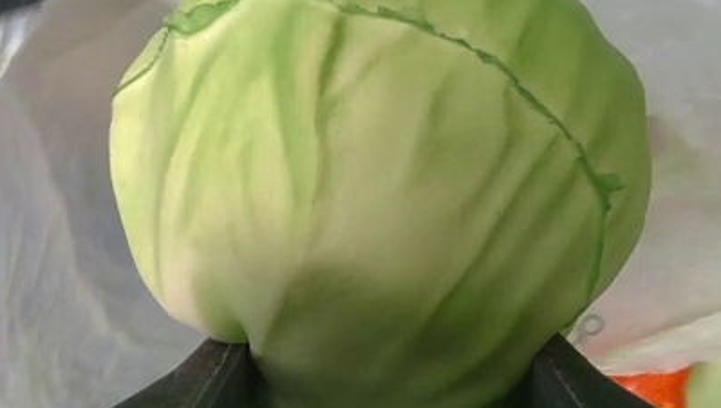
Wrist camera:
Q: What's the depth to the spot at (x=600, y=403)?
A: About 0.094 meters from the camera.
Q: Is the camera more than 0.05 meters away from the spot at (x=324, y=15)?
A: yep
Q: From the camera, how far is the cabbage near (x=383, y=179)?
A: Approximately 0.101 meters.
Q: Which is more close to camera, the spot at (x=459, y=145) or the spot at (x=31, y=210)?
A: It's the spot at (x=459, y=145).
Q: Could you estimate how far the spot at (x=532, y=166) is from the camera?
A: I'd estimate 0.102 meters.
Q: Based on this photo, what's the distance between the spot at (x=324, y=15) and the spot at (x=425, y=11)?
A: roughly 0.013 meters
